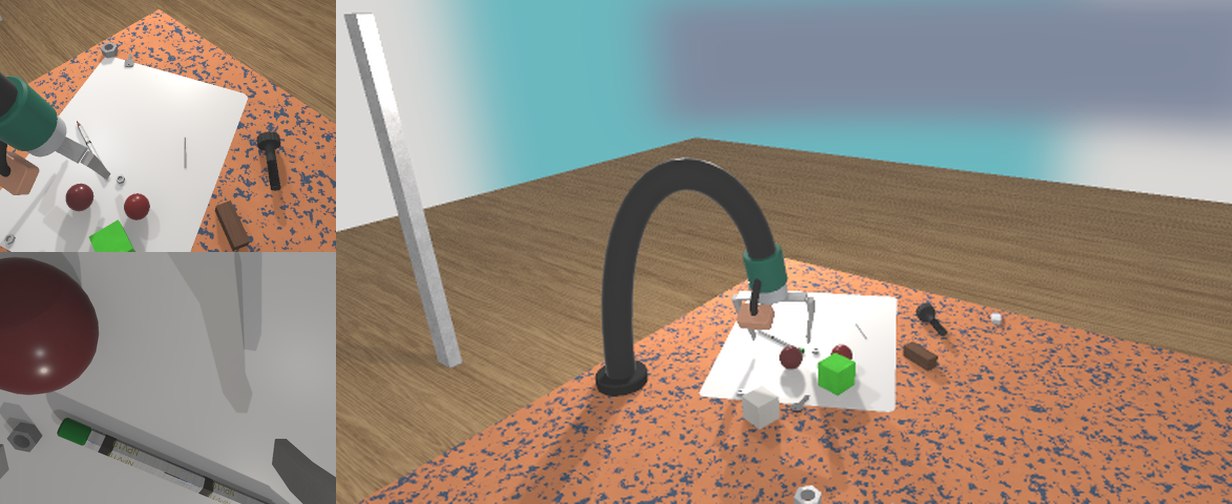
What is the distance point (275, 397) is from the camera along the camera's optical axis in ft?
0.384

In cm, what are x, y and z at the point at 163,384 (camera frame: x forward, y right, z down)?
(11.8, -0.2, 0.3)

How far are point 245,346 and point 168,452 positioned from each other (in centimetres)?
6.7

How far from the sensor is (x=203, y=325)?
0.104m

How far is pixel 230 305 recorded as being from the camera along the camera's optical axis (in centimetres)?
10.0

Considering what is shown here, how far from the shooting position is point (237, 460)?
13.6 centimetres

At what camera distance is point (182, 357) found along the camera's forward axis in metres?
0.111

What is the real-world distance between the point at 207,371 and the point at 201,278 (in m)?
0.038

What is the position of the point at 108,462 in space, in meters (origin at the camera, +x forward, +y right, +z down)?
(0.143, -0.032, 0.046)

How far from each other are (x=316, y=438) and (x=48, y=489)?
0.150 meters

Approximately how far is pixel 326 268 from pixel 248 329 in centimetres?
3.2

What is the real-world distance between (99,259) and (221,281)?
0.146ft

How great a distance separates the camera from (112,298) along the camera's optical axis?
0.102 metres

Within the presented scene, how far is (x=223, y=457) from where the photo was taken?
13.5cm

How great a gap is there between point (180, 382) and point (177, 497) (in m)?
0.077

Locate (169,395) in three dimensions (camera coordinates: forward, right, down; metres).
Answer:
(0.120, 0.000, 0.008)

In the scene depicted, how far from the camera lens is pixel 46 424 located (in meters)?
0.133

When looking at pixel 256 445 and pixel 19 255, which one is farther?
pixel 256 445

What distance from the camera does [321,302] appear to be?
0.097 metres
